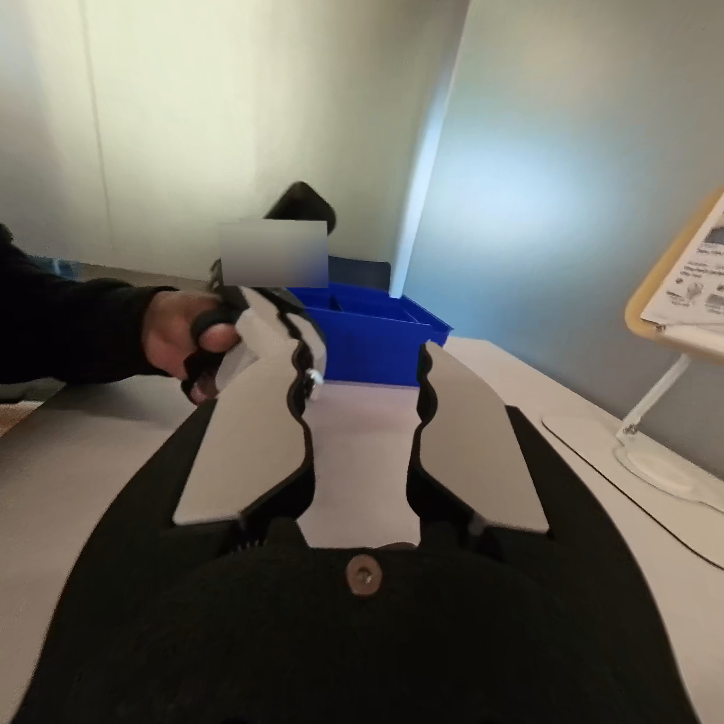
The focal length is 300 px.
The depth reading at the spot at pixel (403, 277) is 1.419 m.
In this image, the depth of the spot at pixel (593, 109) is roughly 0.607 m.
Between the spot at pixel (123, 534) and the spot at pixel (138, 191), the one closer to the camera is the spot at pixel (123, 534).
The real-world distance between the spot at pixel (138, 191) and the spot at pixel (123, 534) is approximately 1.425 m.
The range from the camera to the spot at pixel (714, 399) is 0.407 m.
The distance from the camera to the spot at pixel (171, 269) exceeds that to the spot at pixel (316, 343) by 0.989 m.
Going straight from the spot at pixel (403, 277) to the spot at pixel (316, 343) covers 1.273 m.
